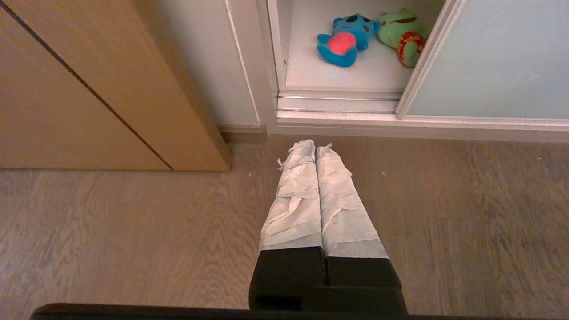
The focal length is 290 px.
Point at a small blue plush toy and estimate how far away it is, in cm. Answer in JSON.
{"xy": [354, 28], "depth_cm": 79.1}
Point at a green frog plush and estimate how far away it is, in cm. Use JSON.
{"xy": [402, 32], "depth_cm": 79.1}
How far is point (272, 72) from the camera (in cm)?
69.0
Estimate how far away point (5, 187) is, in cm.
85.6
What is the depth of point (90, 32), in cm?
37.2
